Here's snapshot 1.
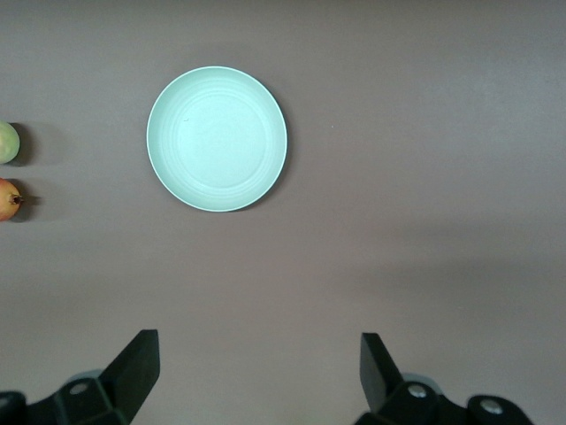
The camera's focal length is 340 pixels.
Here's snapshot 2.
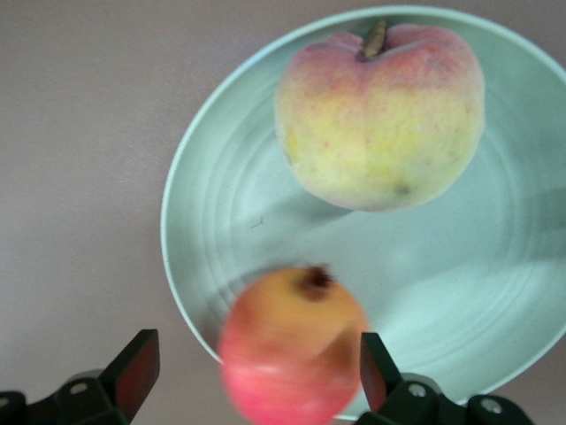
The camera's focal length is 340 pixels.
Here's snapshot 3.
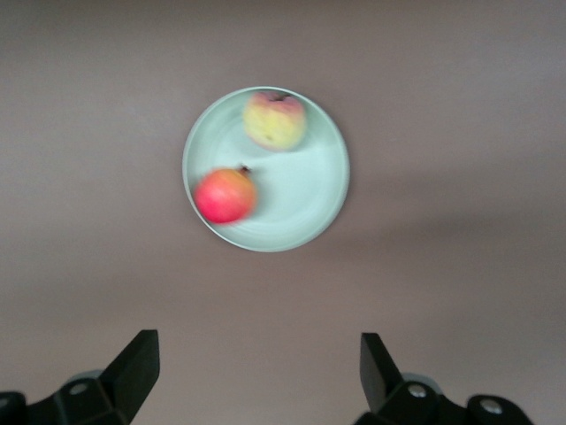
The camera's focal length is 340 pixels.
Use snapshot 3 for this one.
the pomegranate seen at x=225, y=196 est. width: 83 mm
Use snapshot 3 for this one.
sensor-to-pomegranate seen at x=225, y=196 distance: 429 mm
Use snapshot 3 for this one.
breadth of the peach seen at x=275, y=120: 79 mm
